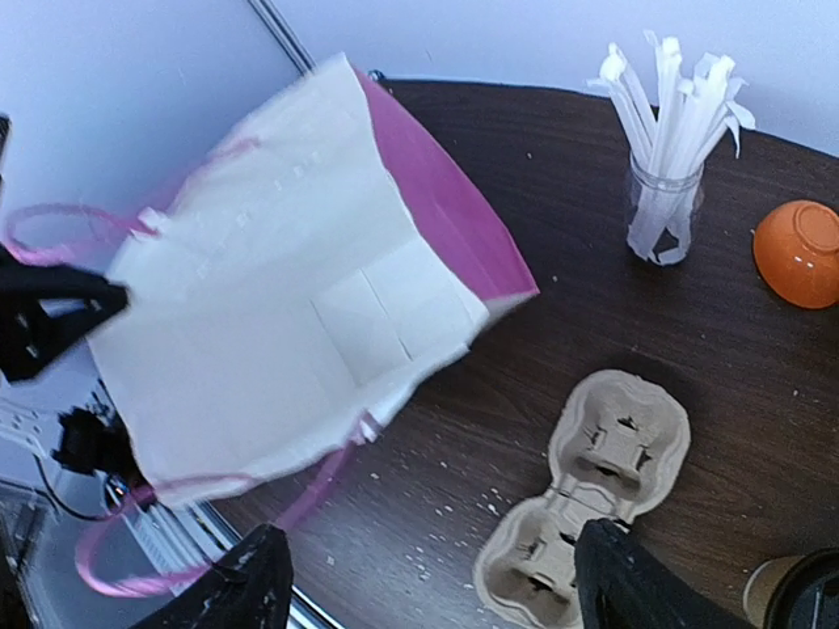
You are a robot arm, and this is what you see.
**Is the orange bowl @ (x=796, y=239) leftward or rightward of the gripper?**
My answer: right.

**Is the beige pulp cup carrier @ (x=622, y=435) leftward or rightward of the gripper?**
My answer: right.

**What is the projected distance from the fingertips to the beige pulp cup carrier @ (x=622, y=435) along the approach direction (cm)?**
About 21.5 centimetres.

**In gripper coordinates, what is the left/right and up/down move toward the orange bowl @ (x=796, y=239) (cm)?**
Shift 33.9 centimetres right and 2.6 centimetres up.

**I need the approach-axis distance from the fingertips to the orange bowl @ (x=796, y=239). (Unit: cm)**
Estimated 24.5 centimetres.

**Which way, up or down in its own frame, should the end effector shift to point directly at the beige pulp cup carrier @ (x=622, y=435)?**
It's down.

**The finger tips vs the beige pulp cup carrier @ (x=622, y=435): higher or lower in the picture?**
In the picture, the finger tips appear lower than the beige pulp cup carrier @ (x=622, y=435).

